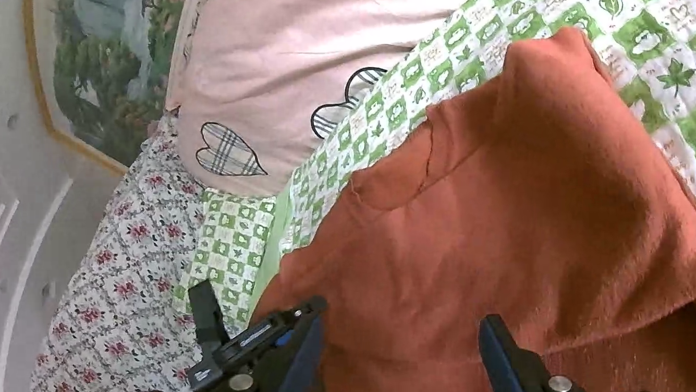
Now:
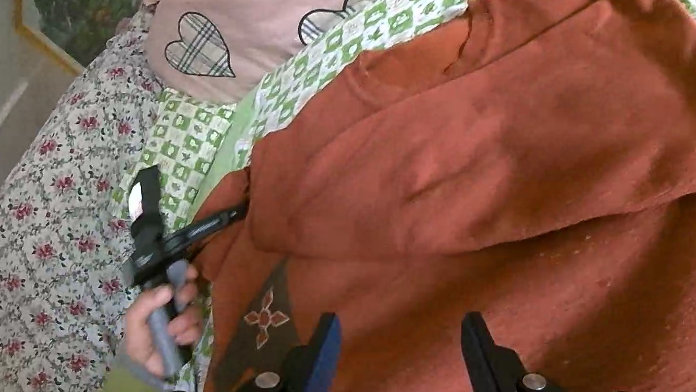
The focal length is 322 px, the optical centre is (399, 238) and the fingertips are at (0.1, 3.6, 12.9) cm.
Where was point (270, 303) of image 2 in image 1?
out of view
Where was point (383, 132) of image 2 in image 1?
[384, 248]
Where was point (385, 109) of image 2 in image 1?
[381, 227]
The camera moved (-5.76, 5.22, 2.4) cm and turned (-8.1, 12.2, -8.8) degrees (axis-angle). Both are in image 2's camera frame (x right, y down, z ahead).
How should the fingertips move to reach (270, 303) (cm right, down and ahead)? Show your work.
Match in image 1: out of view, so can't triangulate
Depth ≈ 27.1 cm
Right of the camera ≈ -11.7 cm
Down from the camera ≈ 5.9 cm
Offset = (right, down, depth) - fingertips = (-11.7, 5.9, 27.1) - (0.1, 3.6, 12.9) = (-11.8, 2.3, 14.2) cm
If I closed now, would that point be between the fingertips? no
